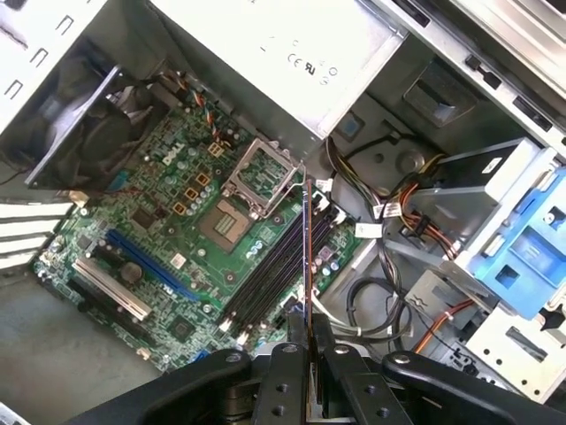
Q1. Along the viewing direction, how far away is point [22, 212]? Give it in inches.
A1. The camera is 11.0 inches from point [22, 212].

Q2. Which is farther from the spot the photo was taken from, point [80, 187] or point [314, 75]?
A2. I think point [80, 187].

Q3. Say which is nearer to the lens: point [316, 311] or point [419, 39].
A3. The nearer one is point [419, 39].

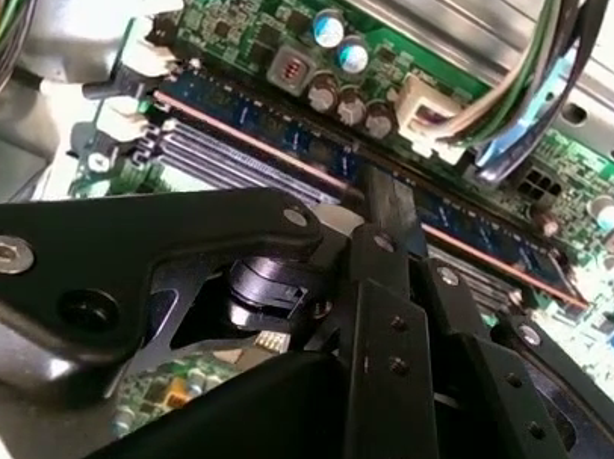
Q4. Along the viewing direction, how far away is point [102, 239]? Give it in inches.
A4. The camera is 3.3 inches from point [102, 239].

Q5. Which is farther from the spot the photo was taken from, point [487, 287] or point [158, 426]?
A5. I think point [487, 287].

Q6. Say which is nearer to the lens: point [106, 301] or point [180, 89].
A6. The nearer one is point [106, 301].

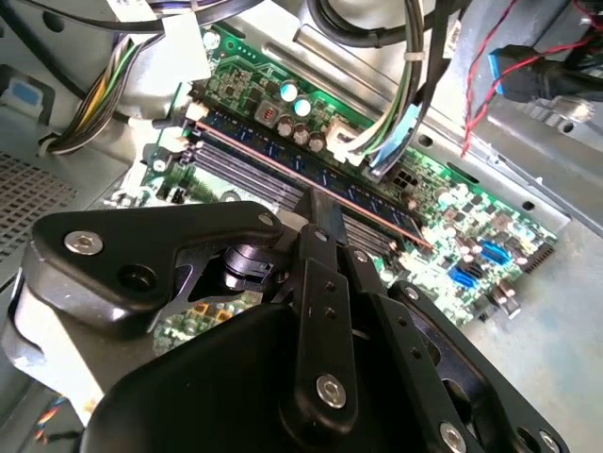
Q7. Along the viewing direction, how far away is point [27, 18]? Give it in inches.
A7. The camera is 7.1 inches from point [27, 18].

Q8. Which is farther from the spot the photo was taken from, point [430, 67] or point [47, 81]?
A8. I think point [47, 81].

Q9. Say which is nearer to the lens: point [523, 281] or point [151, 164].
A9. The nearer one is point [151, 164].

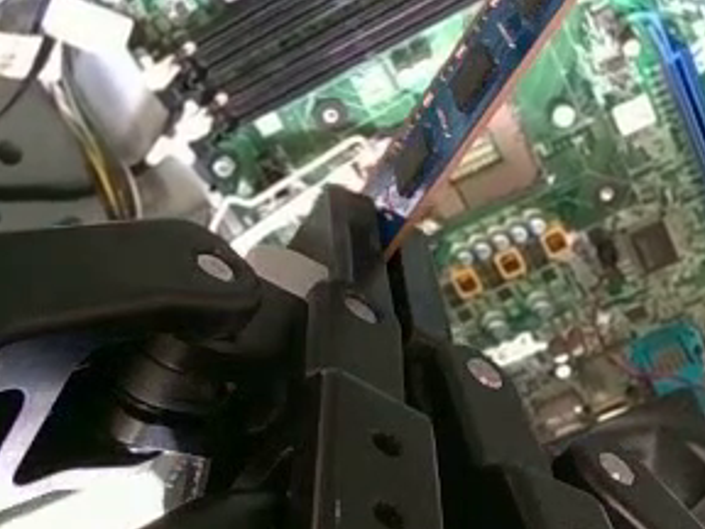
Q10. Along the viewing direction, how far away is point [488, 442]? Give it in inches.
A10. The camera is 4.2 inches from point [488, 442].

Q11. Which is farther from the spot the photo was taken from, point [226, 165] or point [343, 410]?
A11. I think point [226, 165].

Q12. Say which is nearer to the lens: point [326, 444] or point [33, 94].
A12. The nearer one is point [326, 444].

